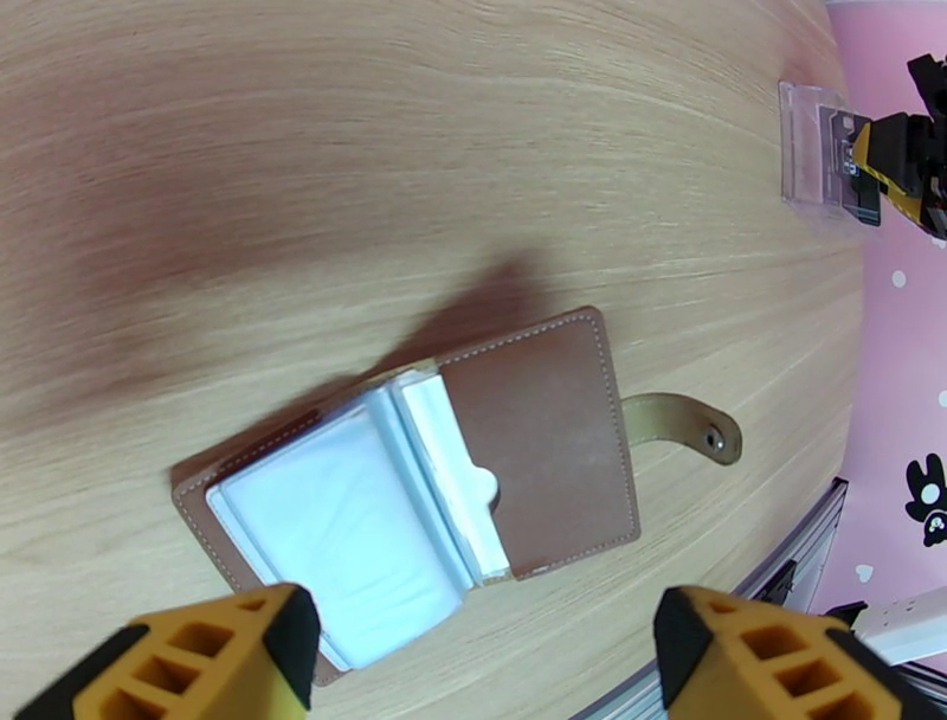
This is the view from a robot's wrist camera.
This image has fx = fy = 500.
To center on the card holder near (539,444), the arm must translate right.
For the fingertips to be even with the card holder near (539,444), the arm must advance 8.7 cm.
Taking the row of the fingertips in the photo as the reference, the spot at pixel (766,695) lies below it.
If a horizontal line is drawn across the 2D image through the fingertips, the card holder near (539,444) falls above it.
